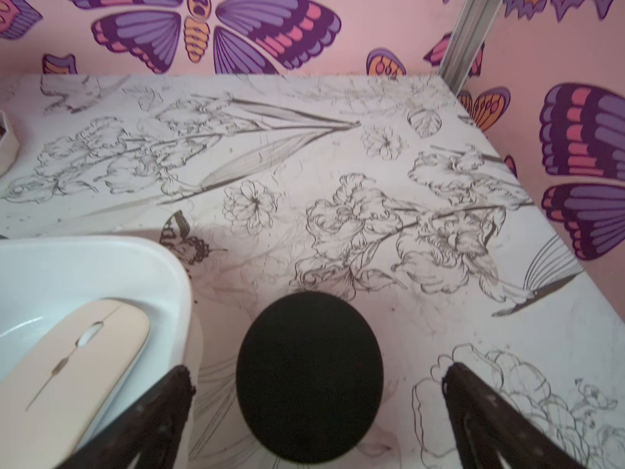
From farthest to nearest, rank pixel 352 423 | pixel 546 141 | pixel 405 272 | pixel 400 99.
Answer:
pixel 400 99
pixel 546 141
pixel 405 272
pixel 352 423

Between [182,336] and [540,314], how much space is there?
258 millimetres

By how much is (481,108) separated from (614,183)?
20.9 cm

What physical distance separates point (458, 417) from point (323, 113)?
0.339 m

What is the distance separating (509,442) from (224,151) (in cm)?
30.8

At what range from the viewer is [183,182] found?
26.9 cm

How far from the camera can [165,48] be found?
1.255ft

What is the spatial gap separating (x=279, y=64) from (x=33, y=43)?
0.334m

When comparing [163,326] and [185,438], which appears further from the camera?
[163,326]

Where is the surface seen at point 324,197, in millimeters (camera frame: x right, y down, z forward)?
(13, -36, 268)

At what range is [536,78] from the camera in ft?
0.989

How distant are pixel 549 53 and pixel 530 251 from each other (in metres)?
0.215

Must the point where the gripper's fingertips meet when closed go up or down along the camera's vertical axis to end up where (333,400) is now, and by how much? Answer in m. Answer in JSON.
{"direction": "down", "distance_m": 0.018}

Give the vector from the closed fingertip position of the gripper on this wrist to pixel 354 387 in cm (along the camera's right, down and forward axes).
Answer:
(1.7, 1.5, 2.4)

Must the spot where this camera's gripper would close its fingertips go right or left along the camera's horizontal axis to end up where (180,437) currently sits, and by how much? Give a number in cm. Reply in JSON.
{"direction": "left", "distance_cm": 4.7}

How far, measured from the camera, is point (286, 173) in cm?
28.4

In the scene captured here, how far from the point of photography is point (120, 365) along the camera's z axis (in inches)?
6.29

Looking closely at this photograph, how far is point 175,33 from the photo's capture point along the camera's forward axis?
0.370 metres

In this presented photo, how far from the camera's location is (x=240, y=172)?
0.924ft

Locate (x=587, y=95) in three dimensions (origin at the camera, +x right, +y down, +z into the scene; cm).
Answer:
(27.1, -12.7, 25.1)

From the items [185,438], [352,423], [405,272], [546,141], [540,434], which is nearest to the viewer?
[540,434]

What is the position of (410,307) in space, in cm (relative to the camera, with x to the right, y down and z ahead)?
(7.8, 5.4, 20.7)

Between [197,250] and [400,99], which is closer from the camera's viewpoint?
[197,250]

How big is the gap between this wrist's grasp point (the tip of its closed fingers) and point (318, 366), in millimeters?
28

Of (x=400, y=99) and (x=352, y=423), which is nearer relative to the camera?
(x=352, y=423)

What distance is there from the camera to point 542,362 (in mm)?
188

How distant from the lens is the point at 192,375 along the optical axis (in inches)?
5.52
